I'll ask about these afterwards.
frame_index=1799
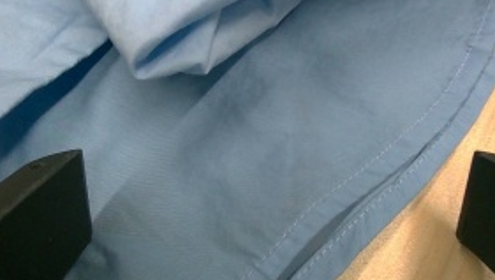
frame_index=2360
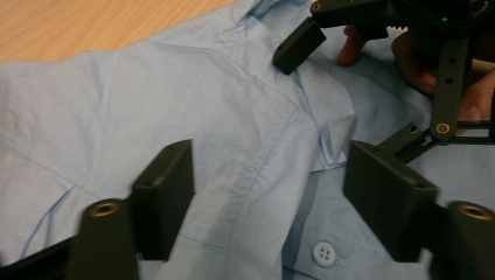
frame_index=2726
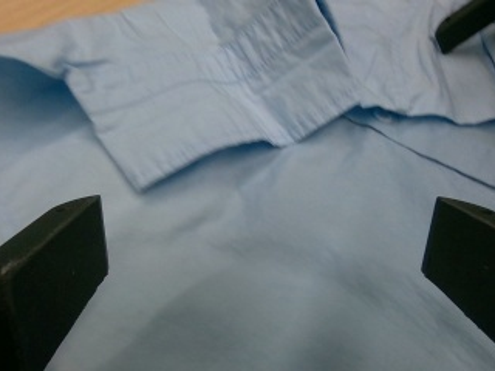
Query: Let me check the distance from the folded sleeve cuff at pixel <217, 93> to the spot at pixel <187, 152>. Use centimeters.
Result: 5.0 centimeters.
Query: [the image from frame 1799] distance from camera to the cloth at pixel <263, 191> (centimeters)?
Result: 9.9 centimeters.
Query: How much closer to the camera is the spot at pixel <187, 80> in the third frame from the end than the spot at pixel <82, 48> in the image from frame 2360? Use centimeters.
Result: 9.9 centimeters.
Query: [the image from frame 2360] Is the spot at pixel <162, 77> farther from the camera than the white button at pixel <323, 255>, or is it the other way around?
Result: The spot at pixel <162, 77>.
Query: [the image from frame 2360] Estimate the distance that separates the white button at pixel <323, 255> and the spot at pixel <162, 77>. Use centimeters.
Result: 15.7 centimeters.
